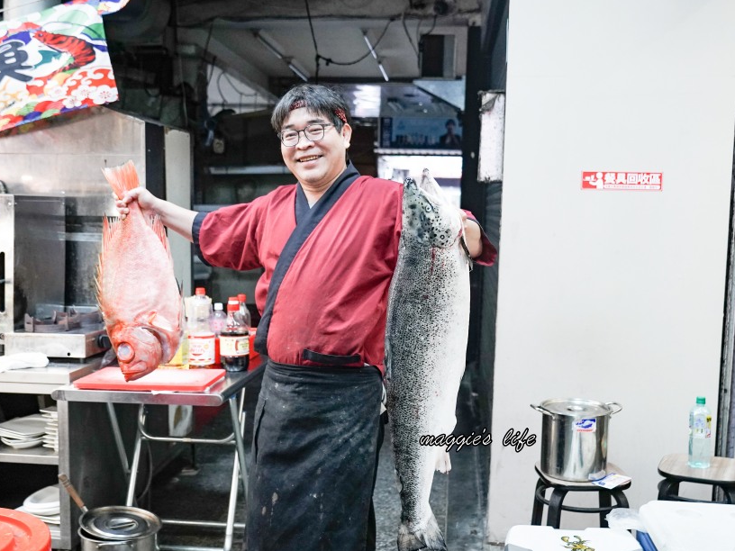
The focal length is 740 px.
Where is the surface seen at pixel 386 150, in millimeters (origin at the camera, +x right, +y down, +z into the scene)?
(252, -1619, 9620)

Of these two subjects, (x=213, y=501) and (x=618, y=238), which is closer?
(x=618, y=238)

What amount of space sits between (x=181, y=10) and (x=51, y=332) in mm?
4683

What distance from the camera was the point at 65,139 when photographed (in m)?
4.78

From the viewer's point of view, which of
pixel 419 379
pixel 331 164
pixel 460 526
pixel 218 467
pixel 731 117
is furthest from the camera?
pixel 218 467

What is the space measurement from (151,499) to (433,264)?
368 cm

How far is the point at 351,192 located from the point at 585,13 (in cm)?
201

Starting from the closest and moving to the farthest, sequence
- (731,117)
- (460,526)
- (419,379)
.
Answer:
(419,379)
(731,117)
(460,526)

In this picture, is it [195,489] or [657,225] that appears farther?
[195,489]

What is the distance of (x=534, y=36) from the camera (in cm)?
361

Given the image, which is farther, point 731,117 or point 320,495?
point 731,117

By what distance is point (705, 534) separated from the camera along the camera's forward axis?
1976mm

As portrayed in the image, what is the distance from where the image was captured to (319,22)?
749cm

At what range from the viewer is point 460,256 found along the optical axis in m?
1.61

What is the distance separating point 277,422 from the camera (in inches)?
91.6

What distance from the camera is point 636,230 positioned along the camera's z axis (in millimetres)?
3642

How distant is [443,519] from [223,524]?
4.41 feet

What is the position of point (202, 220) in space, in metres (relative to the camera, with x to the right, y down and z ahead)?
(-0.53, -0.18, 2.37)

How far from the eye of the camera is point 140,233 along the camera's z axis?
2007 millimetres

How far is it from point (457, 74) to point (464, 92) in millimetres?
1061

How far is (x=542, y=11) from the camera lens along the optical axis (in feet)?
11.8

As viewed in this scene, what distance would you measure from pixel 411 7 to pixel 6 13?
3.88m

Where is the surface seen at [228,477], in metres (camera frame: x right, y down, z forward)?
(-0.96, 1.40, 5.07)
